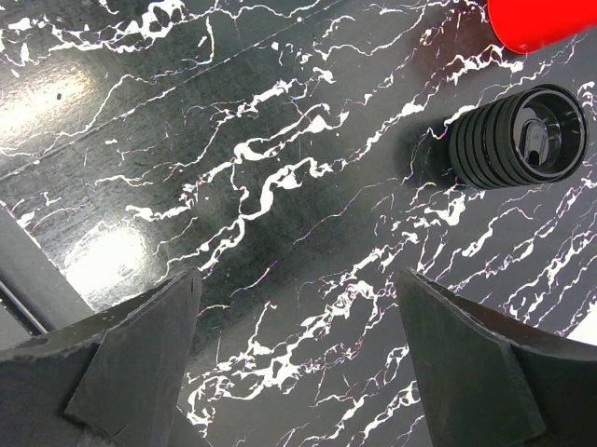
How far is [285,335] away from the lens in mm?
357

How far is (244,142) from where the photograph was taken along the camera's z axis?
1.081ft

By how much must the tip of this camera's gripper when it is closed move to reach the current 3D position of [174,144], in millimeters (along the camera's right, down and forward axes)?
(-106, -90, 160)

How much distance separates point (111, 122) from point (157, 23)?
9.0cm

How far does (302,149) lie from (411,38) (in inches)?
6.78

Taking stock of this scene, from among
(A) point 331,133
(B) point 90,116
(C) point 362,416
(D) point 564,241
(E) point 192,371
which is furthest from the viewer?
(D) point 564,241

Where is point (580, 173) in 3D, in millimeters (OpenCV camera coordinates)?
(374, -72, 485)

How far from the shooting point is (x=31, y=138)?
0.900 ft

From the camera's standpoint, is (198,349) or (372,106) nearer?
(198,349)

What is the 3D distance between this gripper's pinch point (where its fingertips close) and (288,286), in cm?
20.8

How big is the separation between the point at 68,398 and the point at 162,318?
42mm

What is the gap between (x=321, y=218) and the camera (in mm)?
360

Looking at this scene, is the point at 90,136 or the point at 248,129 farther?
the point at 248,129

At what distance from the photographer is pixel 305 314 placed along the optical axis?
362 mm

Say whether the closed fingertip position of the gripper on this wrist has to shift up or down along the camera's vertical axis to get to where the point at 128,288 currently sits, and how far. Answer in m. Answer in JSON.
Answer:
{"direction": "down", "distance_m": 0.032}

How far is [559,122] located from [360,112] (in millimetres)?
193

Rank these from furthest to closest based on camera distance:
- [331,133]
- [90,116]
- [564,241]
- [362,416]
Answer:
[564,241] > [362,416] > [331,133] > [90,116]

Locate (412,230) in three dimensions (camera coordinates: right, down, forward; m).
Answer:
(0.121, 0.003, 0.398)

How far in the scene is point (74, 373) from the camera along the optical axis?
0.066 m

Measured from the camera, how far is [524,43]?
41.0 centimetres

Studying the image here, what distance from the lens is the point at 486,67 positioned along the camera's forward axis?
417mm

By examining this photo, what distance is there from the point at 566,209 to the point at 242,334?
0.449 meters

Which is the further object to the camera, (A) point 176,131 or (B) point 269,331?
(B) point 269,331

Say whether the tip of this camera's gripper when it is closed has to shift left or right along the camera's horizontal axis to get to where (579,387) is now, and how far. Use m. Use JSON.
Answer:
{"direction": "right", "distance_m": 0.042}

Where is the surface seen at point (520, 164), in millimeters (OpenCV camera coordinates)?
(197, -57, 328)

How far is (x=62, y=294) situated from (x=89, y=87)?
16.8 centimetres

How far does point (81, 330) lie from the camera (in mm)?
84
